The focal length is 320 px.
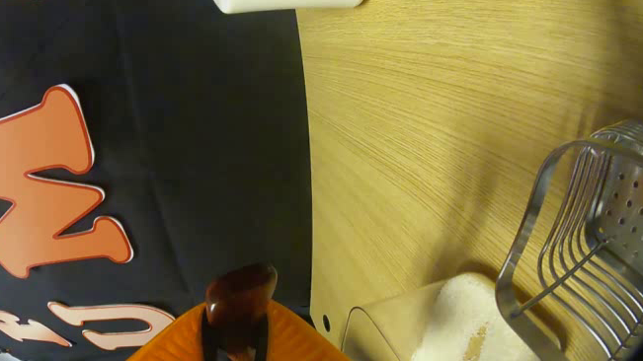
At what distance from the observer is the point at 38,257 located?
38.9 centimetres

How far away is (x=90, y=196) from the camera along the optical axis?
0.39 metres

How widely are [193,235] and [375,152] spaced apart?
34.4cm

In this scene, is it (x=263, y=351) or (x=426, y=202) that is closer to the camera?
(x=263, y=351)

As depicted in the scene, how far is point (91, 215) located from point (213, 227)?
0.21 m

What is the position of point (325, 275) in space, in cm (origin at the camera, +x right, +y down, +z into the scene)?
(1.7, 21.6, 61.9)

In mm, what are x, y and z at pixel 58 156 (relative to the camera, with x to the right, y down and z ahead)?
(-375, -36, 342)

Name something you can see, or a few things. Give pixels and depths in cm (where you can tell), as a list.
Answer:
- wooden spoon (243, 294): 10.5 cm
- metal wire dish rack (593, 244)
- bench (464, 47): 20.1 cm

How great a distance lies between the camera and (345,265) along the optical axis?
0.52m

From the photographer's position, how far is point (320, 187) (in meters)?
0.55

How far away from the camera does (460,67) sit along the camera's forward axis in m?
0.21

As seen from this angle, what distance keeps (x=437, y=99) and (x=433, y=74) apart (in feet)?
0.08

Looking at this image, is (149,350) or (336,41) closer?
(149,350)

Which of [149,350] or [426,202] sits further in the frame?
[426,202]

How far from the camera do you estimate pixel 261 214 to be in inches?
21.78

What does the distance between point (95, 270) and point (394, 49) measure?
0.61m

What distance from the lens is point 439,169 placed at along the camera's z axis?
27.2 cm

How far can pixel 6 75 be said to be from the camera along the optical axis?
25.5 centimetres
